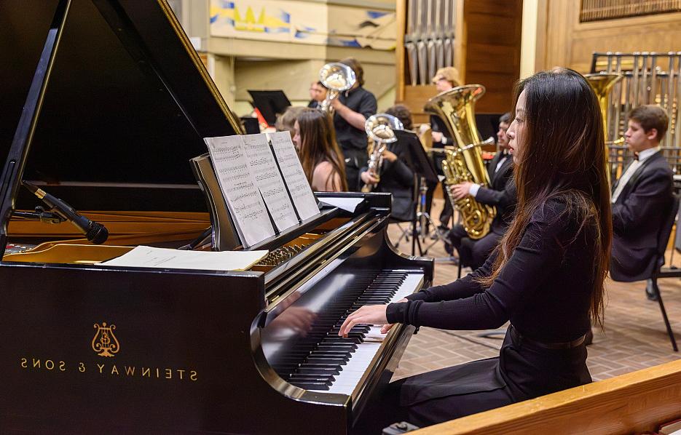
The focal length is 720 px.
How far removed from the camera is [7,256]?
224cm

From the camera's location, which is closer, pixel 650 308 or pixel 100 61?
pixel 100 61

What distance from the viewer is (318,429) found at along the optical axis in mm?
1602

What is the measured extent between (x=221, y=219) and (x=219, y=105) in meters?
0.75

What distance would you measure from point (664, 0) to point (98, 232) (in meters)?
7.42

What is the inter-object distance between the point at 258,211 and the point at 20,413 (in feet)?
2.90

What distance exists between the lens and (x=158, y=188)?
10.5 ft

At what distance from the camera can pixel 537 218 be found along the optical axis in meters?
1.82

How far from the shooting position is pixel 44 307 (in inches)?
69.0

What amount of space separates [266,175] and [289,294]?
0.66 metres

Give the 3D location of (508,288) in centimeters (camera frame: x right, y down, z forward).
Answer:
(43, 18, 182)

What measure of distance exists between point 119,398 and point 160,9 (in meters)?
1.31

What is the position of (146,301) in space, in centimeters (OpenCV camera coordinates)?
(-46, 20, 170)

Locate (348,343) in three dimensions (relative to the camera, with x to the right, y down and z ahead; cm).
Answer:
(2, 37, 209)

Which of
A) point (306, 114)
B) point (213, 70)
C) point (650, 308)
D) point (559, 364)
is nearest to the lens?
point (559, 364)

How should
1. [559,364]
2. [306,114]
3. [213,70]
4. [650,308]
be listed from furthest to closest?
[213,70], [650,308], [306,114], [559,364]

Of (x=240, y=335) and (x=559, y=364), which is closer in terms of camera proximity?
(x=240, y=335)

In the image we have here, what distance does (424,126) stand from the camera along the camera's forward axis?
29.3 feet

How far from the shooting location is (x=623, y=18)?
322 inches

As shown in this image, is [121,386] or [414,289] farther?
[414,289]

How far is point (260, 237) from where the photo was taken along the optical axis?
2.22m

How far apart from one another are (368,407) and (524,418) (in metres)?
0.83

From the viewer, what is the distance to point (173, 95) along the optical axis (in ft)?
9.23
